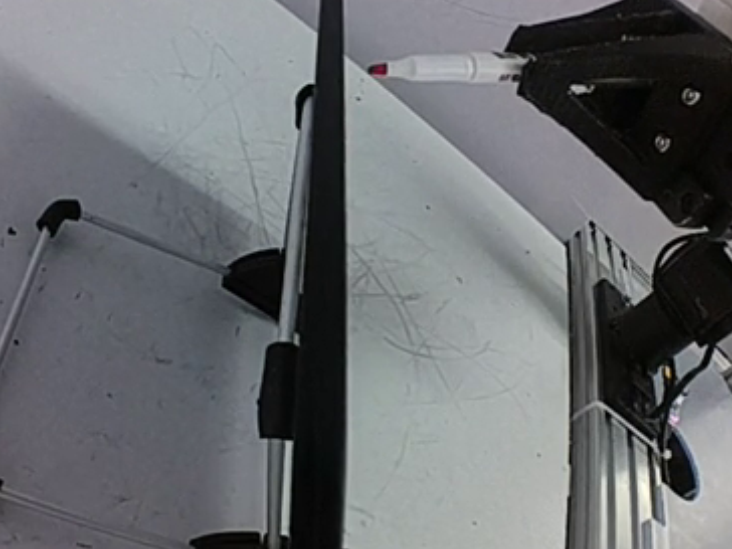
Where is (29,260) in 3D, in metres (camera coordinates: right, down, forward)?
(-0.159, -0.006, 0.297)

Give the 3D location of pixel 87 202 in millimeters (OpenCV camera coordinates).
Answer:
(-148, -38, 343)

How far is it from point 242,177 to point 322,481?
385 millimetres

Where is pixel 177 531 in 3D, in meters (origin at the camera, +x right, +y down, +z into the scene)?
(-0.076, 0.107, 0.262)

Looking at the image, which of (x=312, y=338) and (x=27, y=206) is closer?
(x=312, y=338)

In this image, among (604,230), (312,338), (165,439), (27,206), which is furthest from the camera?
(604,230)

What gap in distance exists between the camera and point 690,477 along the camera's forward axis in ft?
1.85

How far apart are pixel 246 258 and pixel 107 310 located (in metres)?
0.09

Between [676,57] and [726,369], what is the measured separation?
29.20 inches

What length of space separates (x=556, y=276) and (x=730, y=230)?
0.44 meters

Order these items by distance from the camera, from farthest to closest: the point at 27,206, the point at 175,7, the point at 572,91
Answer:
1. the point at 175,7
2. the point at 27,206
3. the point at 572,91

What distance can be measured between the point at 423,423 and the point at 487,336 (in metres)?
0.13

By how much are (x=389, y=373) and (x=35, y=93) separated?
10.82 inches

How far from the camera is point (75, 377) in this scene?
0.906ft

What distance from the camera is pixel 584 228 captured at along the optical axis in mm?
767

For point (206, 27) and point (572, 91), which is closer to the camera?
point (572, 91)

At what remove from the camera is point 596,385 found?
1.823 feet

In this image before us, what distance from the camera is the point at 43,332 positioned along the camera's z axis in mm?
279

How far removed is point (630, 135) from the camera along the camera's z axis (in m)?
0.24

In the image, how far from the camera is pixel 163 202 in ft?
1.25

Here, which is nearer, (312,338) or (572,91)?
(312,338)

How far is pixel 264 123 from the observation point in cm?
50.6

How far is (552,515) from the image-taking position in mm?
427
